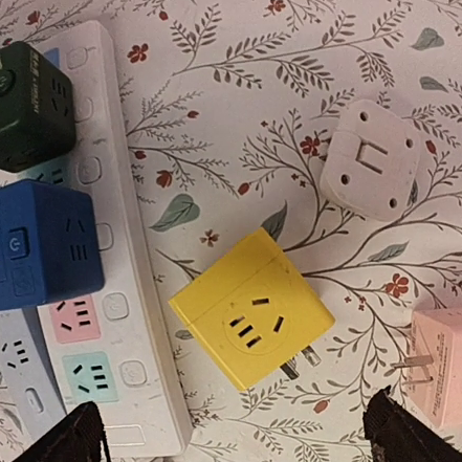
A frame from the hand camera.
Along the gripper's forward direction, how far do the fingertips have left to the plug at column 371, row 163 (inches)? around 5 inches
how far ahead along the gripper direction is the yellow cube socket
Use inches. around 3 inches
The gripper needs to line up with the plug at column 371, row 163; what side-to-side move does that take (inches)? right by 3 inches
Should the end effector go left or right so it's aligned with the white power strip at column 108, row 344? left
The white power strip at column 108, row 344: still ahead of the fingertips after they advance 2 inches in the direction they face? yes
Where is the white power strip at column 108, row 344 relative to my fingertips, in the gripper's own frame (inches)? left by 3 inches, down by 2 inches, forward by 4 inches
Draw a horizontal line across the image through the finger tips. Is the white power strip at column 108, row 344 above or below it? above
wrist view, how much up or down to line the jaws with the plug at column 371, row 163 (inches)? up by 2 inches
